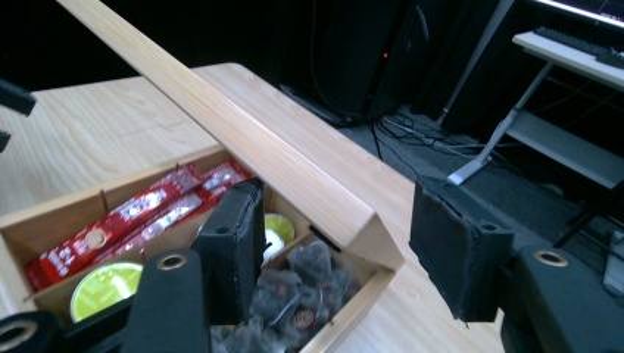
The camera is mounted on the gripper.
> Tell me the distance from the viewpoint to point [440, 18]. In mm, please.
1684
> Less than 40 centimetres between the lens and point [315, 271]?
Yes
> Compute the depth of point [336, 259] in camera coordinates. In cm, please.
29.9
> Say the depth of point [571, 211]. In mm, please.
1749
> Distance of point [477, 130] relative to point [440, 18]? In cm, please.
75.4
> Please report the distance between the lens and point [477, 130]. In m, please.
2.045
